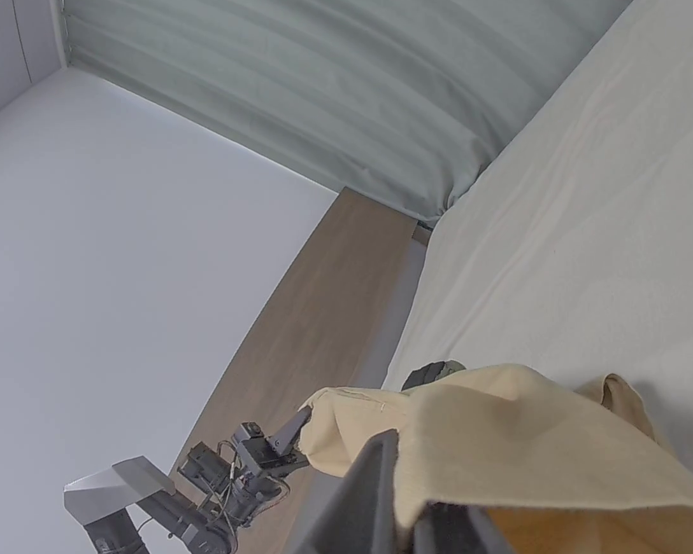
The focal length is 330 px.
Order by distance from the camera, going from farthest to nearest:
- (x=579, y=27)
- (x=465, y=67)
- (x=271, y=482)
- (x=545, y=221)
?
1. (x=465, y=67)
2. (x=579, y=27)
3. (x=545, y=221)
4. (x=271, y=482)

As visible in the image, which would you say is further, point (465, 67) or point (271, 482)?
point (465, 67)

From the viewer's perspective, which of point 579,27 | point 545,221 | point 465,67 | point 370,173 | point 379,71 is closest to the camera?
point 545,221

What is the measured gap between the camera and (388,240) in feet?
4.760

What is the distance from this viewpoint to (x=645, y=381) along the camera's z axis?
0.236 m

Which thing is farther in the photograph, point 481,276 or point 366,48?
point 366,48

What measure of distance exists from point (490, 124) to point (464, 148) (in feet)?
0.451

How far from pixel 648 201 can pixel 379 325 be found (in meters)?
1.012

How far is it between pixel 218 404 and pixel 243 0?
1414mm

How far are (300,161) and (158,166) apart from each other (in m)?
0.686

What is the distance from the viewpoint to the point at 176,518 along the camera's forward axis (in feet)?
1.221

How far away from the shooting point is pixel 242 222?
4.617 ft

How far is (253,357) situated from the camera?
43.18 inches

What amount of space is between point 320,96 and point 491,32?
27.80 inches

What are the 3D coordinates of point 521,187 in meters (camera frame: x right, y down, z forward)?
(0.455, -0.235, 0.771)

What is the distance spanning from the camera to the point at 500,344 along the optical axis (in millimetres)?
537

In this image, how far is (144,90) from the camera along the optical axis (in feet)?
4.941

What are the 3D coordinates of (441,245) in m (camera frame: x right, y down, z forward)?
(0.369, -0.124, 1.253)

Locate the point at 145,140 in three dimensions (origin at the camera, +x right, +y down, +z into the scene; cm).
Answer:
(-103.1, -66.2, 148.3)

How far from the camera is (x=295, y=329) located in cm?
117.6

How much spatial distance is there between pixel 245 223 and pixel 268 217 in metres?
0.106

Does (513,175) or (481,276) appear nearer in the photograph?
(481,276)

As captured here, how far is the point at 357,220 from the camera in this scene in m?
1.469
